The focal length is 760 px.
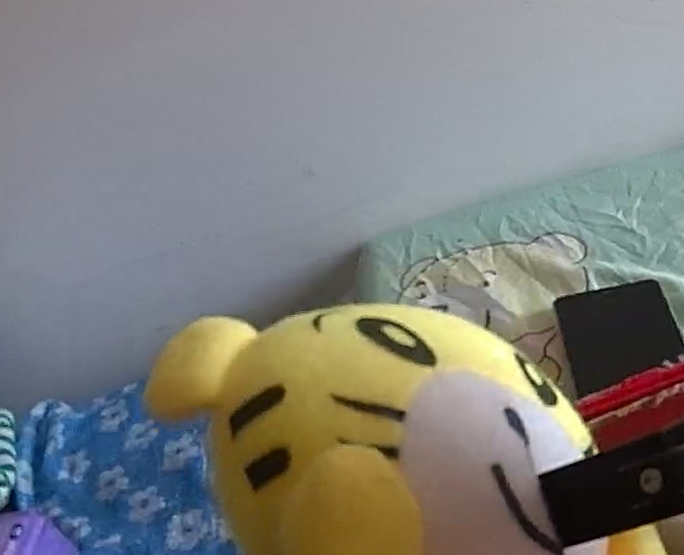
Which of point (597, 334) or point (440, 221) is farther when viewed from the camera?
point (440, 221)

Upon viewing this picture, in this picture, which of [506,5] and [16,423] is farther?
[16,423]

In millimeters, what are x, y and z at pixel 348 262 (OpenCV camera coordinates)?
(5, -13, 674)

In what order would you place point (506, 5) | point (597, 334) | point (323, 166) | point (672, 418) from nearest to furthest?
point (672, 418) < point (597, 334) < point (506, 5) < point (323, 166)

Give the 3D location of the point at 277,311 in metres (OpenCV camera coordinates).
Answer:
(-0.059, 0.030, 0.697)

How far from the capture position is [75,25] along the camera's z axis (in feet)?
1.808

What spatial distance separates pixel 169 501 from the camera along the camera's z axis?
49.8cm

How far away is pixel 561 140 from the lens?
2.029 ft

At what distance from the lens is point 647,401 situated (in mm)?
241

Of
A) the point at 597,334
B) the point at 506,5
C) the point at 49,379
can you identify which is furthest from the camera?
the point at 49,379

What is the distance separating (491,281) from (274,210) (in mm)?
203

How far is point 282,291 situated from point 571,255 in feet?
0.878

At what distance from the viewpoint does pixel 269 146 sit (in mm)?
616

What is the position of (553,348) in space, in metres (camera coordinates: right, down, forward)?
(0.132, 0.044, 0.461)

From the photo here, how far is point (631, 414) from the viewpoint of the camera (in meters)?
0.239

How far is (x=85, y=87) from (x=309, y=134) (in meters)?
0.190

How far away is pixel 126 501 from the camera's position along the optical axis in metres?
0.516

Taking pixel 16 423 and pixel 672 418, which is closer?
pixel 672 418

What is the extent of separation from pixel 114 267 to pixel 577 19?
445mm

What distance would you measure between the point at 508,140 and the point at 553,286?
0.159m

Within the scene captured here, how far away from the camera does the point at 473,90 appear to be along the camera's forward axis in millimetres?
595

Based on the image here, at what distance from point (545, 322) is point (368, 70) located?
247 mm

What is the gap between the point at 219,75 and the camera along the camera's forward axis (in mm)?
582
